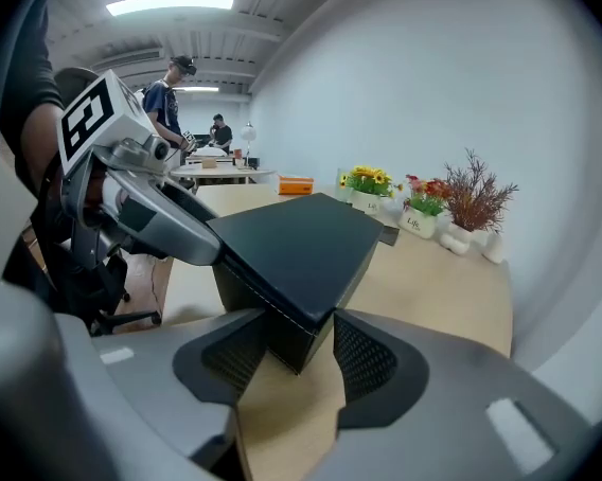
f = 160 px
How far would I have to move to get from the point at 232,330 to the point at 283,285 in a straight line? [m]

0.044 meters

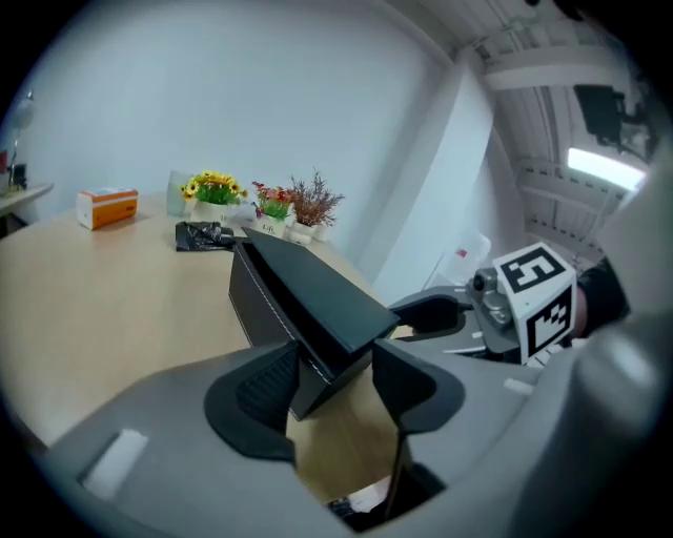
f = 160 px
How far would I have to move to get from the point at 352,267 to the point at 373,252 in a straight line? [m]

0.462 meters

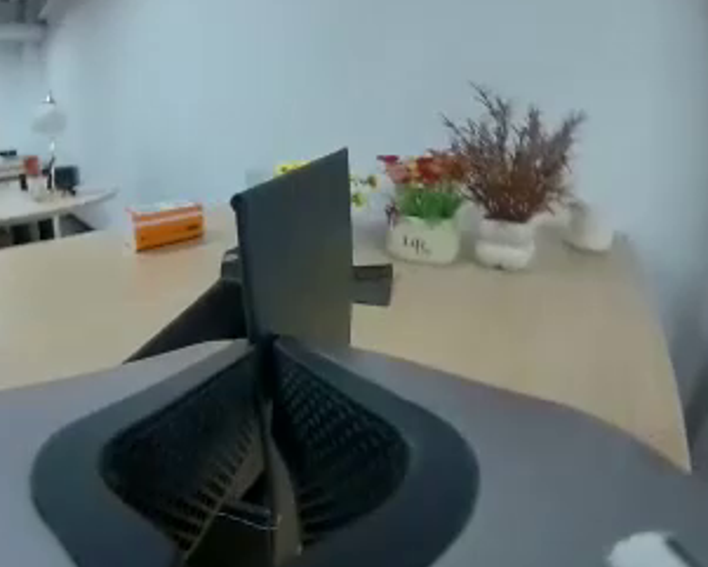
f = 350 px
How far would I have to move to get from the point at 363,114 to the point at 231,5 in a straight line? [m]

0.783 meters

